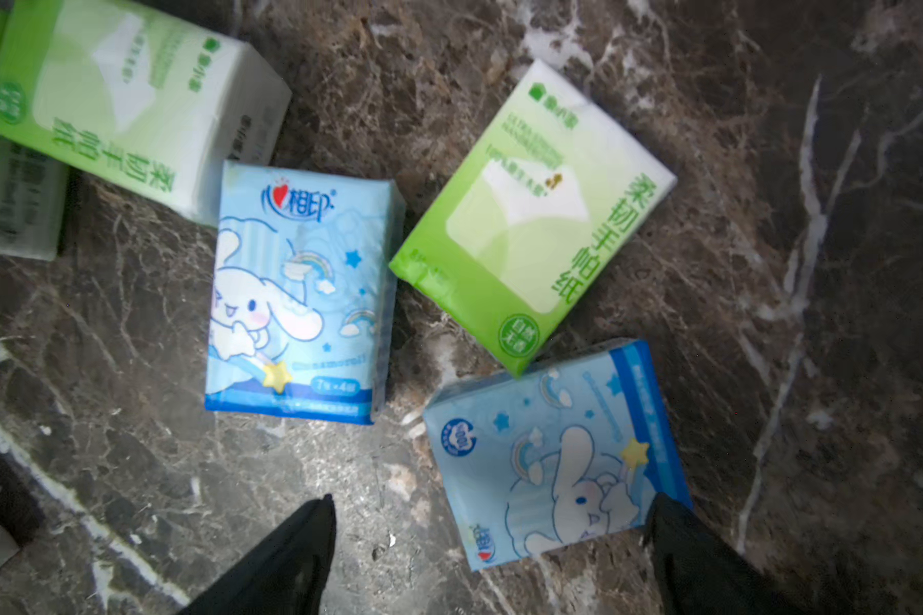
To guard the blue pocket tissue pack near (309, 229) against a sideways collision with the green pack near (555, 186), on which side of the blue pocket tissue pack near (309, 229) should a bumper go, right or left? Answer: Right.
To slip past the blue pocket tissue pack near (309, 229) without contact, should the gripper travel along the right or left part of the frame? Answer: Right.
